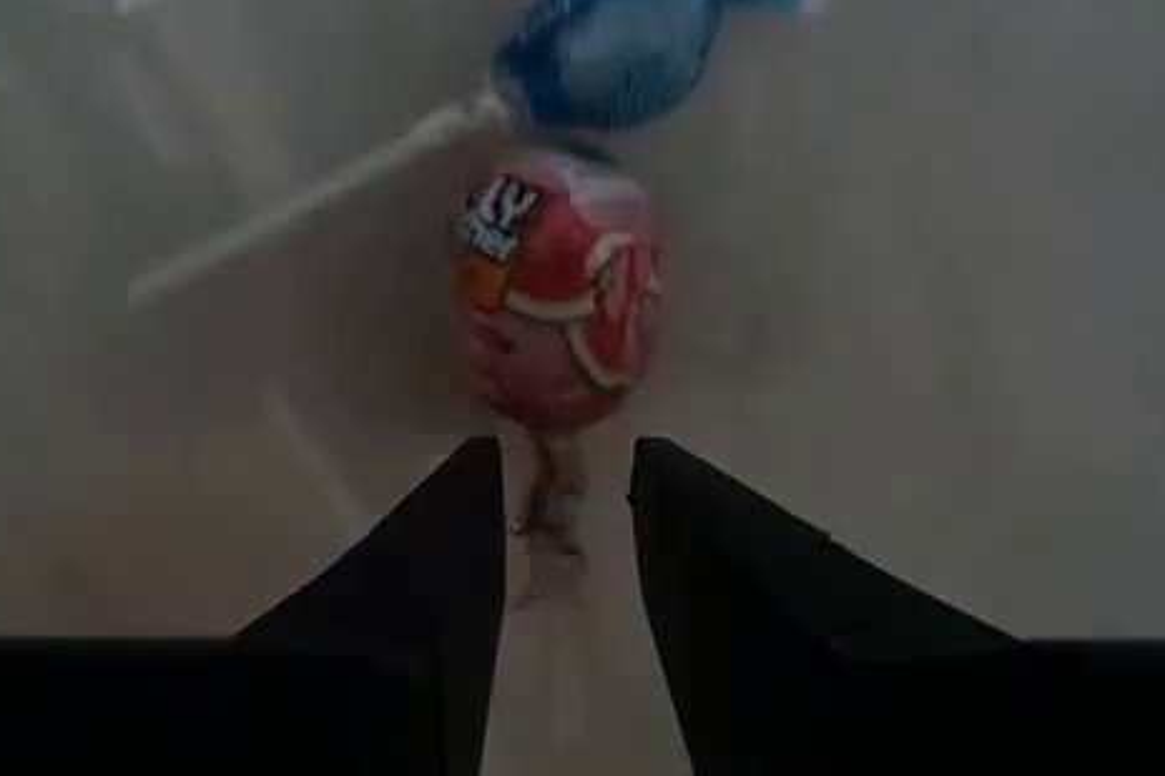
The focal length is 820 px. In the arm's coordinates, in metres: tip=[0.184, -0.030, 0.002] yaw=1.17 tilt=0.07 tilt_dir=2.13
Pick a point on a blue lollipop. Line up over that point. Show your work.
Blue lollipop: pixel (616, 26)
Going straight down, the gripper lands at: (567, 440)
Offset right in the image: about 0.002 m
Offset up in the image: about 0.055 m
Image right, in the arm's axes = (cos(yaw), sin(yaw)) = (cos(1.17), sin(1.17)) = (0.390, 0.921)
Image up, in the arm's axes = (-sin(yaw), cos(yaw)) = (-0.921, 0.390)
Move = offset right * image right + offset up * image up = 0.002 * (0.390, 0.921) + 0.055 * (-0.921, 0.390) = (-0.050, 0.023) m
Target = tip + move = (0.184, -0.030) + (-0.050, 0.023) = (0.134, -0.007) m
Length of the move = sqrt((-0.050)^2 + 0.023^2) = 0.055 m
Lined up already (within 0.02 m)? 0.055 >= 0.02, so no
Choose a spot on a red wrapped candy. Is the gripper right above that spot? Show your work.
Red wrapped candy: pixel (551, 292)
Going straight down, the gripper lands at: (567, 440)
Offset right in the image: about -0.006 m
Offset up in the image: about 0.026 m
Image right, in the arm's axes = (cos(yaw), sin(yaw)) = (cos(1.17), sin(1.17)) = (0.390, 0.921)
Image up, in the arm's axes = (-sin(yaw), cos(yaw)) = (-0.921, 0.390)
Move = offset right * image right + offset up * image up = -0.006 * (0.390, 0.921) + 0.026 * (-0.921, 0.390) = (-0.026, 0.005) m
Target = tip + move = (0.184, -0.030) + (-0.026, 0.005) = (0.158, -0.025) m
Length of the move = sqrt((-0.026)^2 + 0.005^2) = 0.026 m
Lined up (within 0.02 m)? 0.026 >= 0.02, so no
